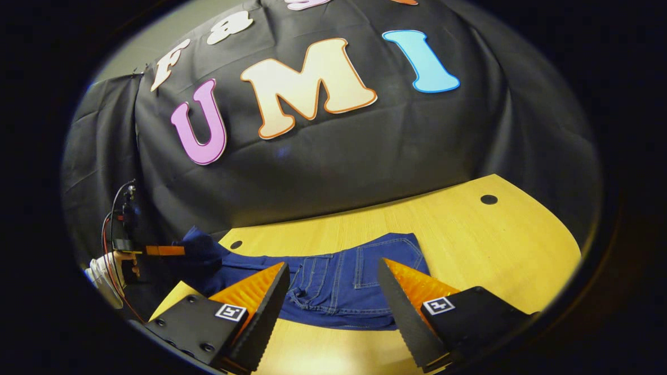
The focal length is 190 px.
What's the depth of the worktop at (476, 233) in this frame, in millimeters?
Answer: The depth is 297 mm.
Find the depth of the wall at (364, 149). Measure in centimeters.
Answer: About 50.2 cm from the camera.
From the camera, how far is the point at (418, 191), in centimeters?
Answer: Its depth is about 54.0 cm.
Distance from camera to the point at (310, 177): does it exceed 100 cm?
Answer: No
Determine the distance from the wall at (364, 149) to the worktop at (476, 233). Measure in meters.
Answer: Straight line: 0.396 m.
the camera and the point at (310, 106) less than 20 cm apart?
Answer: No
